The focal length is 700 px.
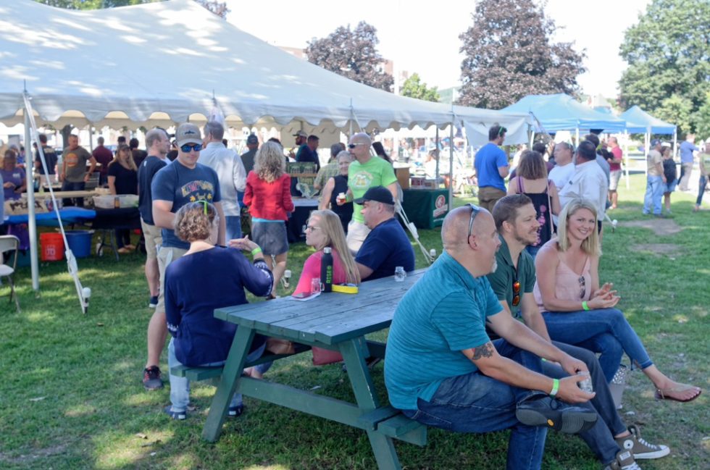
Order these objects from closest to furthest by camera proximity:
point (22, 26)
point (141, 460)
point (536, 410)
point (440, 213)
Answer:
1. point (536, 410)
2. point (141, 460)
3. point (22, 26)
4. point (440, 213)

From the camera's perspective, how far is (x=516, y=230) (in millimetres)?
3732

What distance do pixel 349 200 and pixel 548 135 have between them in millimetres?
7624

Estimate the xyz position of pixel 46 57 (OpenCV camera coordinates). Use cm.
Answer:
(-377, -217, 849)

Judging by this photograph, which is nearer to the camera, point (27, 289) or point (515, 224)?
point (515, 224)

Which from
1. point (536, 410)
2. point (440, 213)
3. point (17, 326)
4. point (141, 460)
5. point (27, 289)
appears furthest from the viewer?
point (440, 213)

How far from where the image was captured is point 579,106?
22422 millimetres

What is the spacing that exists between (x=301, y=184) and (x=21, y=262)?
16.7ft

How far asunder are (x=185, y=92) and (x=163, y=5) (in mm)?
4473

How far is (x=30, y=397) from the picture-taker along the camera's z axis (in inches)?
176

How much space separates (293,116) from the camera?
365 inches

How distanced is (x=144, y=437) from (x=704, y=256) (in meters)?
8.71

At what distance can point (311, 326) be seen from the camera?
327 centimetres

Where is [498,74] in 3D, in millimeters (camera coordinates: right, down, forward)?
(8554, -9523, 41406)

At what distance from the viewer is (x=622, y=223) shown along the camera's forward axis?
14.0 metres

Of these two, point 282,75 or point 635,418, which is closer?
point 635,418

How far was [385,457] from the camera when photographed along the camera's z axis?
3090 mm

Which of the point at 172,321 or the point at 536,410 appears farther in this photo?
the point at 172,321

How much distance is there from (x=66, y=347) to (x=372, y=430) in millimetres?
3487

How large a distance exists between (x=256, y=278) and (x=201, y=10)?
1002 cm

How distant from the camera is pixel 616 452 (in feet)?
11.3

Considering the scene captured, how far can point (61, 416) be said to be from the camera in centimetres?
418

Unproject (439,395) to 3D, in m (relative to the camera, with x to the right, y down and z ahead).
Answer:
(0.35, 0.66, 2.88)
